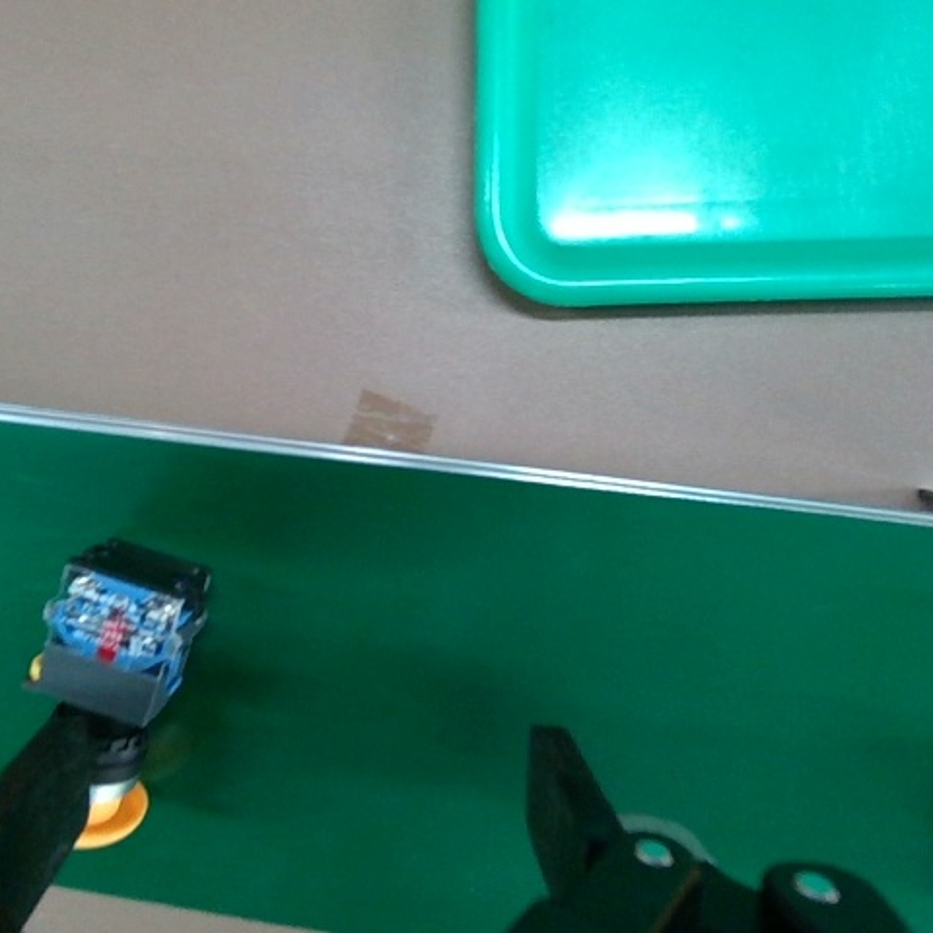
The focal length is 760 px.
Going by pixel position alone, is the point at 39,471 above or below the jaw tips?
above

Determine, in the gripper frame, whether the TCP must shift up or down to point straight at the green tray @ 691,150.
up

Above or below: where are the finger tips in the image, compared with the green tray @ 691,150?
below

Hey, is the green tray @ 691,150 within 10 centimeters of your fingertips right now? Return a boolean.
false

